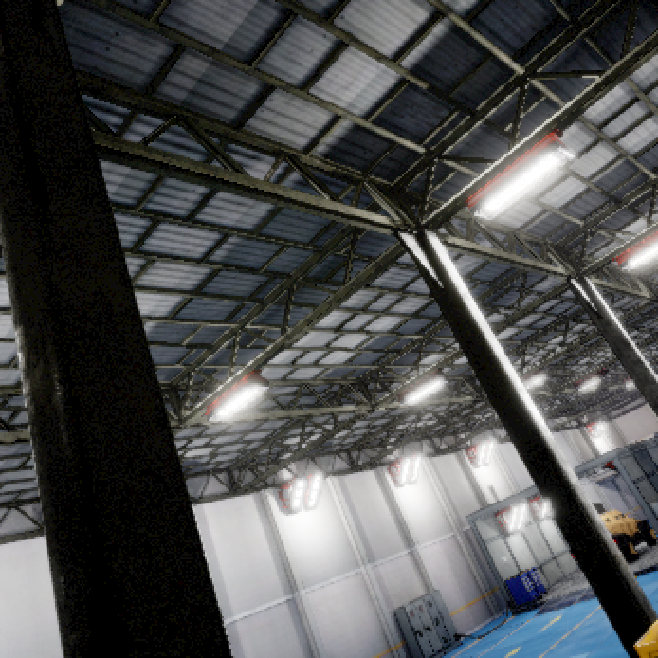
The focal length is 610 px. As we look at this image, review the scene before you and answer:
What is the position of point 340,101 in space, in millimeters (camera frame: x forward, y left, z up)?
(8347, -145, 3262)

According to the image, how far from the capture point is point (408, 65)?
8.24 meters

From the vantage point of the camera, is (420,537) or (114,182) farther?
(420,537)

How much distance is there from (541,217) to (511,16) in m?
7.01

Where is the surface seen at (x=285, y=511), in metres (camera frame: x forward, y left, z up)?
(25.85, 1.91, -7.31)

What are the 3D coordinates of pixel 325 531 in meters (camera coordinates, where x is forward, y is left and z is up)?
(26.82, 0.29, -8.39)

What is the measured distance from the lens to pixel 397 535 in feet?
98.2

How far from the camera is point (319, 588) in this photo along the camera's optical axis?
25.1 metres

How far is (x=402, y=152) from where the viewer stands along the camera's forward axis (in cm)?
1008

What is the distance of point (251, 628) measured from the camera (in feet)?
72.4

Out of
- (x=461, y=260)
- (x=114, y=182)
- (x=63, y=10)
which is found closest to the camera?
(x=63, y=10)

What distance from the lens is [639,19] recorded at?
30.8ft

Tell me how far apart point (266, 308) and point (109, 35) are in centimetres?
749

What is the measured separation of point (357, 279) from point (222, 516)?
15246 mm

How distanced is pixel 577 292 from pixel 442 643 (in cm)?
1820

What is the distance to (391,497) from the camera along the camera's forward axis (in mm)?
30886

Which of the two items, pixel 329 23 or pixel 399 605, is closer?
pixel 329 23

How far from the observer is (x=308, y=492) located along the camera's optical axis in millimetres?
26499

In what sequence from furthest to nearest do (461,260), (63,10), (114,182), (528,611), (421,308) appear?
(528,611), (421,308), (461,260), (114,182), (63,10)

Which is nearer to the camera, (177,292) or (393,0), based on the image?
(393,0)

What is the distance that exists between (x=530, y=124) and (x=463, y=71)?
2579 millimetres

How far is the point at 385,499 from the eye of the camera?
1210 inches

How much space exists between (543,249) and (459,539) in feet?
70.1
